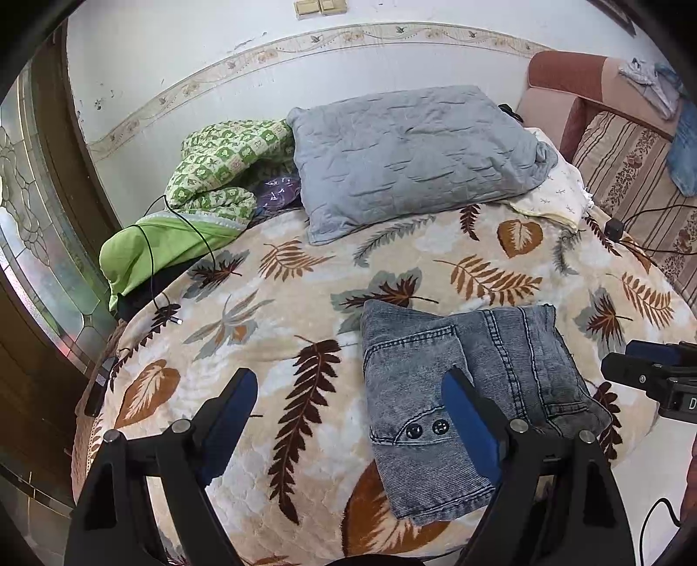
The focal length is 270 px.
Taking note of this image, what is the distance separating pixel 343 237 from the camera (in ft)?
1.817

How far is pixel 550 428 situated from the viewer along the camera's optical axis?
0.518 feet

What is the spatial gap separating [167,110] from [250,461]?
111.4cm

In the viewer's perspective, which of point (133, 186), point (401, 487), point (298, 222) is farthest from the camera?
point (133, 186)

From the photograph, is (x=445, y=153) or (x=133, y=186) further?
(x=133, y=186)

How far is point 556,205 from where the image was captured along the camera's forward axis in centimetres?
43.6

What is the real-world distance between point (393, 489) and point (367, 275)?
1.082ft

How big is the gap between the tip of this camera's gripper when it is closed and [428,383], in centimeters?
12.7

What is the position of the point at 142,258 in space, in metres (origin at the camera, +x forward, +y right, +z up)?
(0.469, -0.462, 0.093)

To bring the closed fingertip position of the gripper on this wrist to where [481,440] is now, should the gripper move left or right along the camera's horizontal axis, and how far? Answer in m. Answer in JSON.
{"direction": "right", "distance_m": 0.043}

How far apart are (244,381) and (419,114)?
676 mm

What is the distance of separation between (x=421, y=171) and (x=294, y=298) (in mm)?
359

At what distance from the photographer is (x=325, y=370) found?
312 millimetres

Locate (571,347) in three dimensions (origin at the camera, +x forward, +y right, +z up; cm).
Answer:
(24.7, 28.5, -6.0)

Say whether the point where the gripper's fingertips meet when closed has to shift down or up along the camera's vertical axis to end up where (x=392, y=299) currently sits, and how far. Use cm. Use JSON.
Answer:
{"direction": "up", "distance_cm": 3.6}

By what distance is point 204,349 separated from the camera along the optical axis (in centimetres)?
37.6

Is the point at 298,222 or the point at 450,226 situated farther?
the point at 298,222

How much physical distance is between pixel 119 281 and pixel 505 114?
1097mm

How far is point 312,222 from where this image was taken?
1.850 ft

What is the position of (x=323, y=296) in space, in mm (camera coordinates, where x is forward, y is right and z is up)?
(418, -37, 5)

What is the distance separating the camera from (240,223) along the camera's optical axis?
579 millimetres

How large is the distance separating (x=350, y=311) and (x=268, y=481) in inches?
9.84

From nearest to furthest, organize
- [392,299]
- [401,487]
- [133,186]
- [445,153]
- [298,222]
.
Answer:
[401,487]
[392,299]
[445,153]
[298,222]
[133,186]

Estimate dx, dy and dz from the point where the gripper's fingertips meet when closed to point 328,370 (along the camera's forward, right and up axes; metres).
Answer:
(0.181, -0.022, -0.050)

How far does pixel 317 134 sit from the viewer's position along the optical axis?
548mm

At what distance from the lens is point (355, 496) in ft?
0.657

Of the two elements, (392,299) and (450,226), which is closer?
(392,299)
